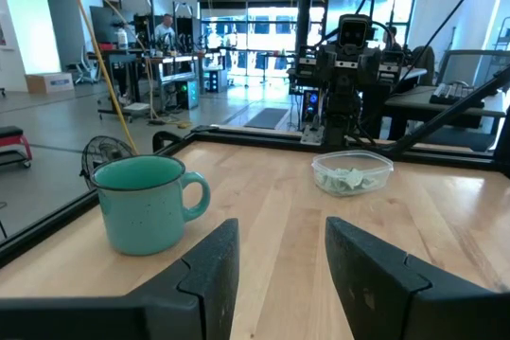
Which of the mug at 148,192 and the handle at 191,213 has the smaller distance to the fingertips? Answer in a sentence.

Closest is the mug.

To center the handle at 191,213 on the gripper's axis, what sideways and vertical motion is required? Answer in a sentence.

It's 9.5 cm to the left and 14.2 cm down.

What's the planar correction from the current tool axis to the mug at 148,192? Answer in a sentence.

The sideways and vertical offset from the gripper's axis to the mug at 148,192 is 12.6 cm to the left and 8.1 cm down.

